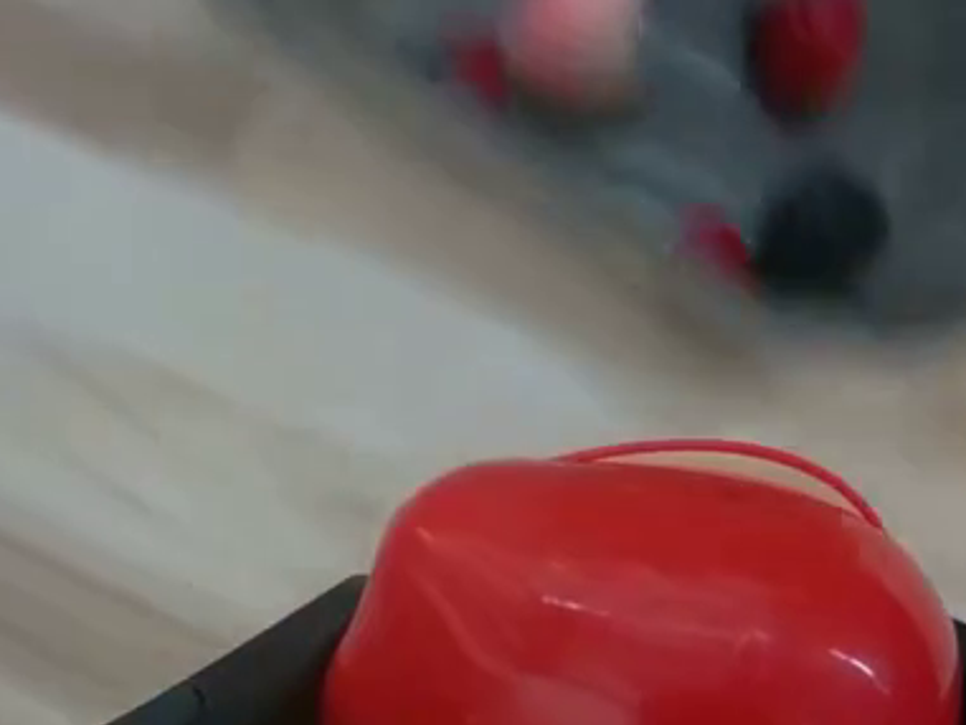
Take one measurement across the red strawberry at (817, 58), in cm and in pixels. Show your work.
Real size ≈ 2.3 cm
Edge pixels: (749, 58), (858, 58)
Size in pixels = 858 − 749 = 109 px
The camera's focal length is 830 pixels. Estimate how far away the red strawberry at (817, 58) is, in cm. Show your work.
Distance = focal length × real size / size in pixels = 830 × 2.3 / 109 = 17.5 cm
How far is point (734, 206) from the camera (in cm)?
18.4
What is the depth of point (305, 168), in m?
0.198
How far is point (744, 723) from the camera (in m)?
0.066
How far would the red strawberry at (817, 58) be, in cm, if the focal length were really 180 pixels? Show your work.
Distance = focal length × real size / size in pixels = 180 × 2.3 / 109 = 3.8 cm
